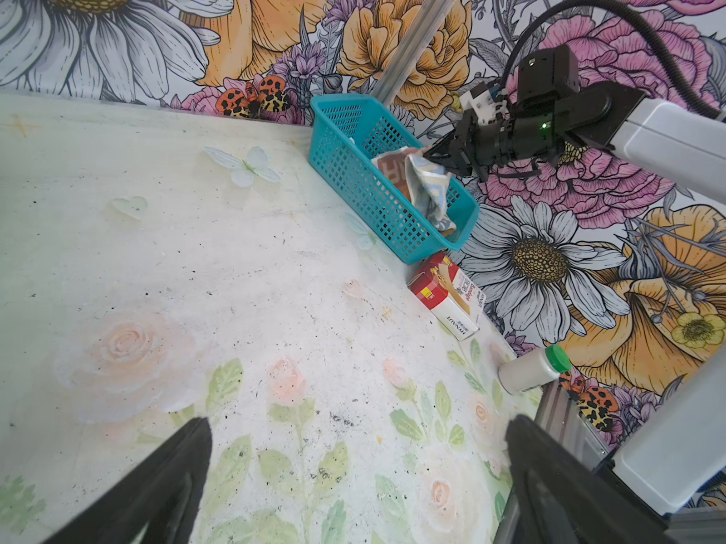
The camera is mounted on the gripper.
Question: Of the spot at pixel (470, 442) and the lettered towel at (426, 188), which sits deeper in the scene?
Answer: the lettered towel at (426, 188)

Question: If I'm looking through this camera, how far away is the spot at pixel (206, 115)? No need to be exact.
Answer: approx. 54 cm

Question: Is the spot at pixel (73, 209) or is the green cap at (559, 358) the farther one from the camera?
Answer: the green cap at (559, 358)

Question: whats closer to the camera the spot at pixel (111, 354) or the spot at pixel (171, 312)
Answer: the spot at pixel (111, 354)

Question: Tell me the distance from the camera to the spot at pixel (375, 277). No need to be exact.
Answer: approx. 52 cm

